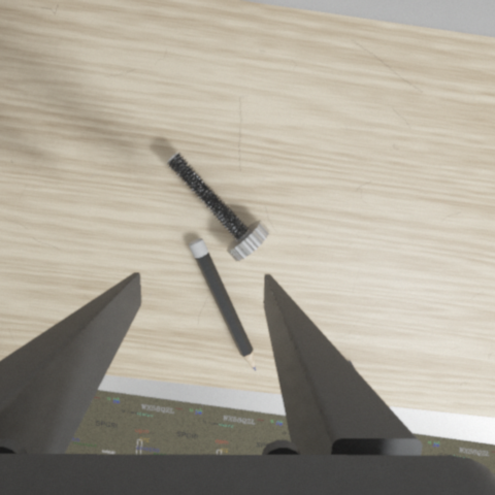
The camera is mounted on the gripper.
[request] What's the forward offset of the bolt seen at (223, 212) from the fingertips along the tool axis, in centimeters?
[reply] approximately 7.6cm
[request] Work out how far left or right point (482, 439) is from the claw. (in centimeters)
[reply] 21.0cm to the right
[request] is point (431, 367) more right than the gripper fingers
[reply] yes
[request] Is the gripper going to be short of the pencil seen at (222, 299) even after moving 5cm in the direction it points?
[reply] yes
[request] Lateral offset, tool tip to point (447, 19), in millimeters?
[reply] 137mm to the right
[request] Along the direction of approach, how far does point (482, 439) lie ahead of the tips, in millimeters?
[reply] approximately 96mm
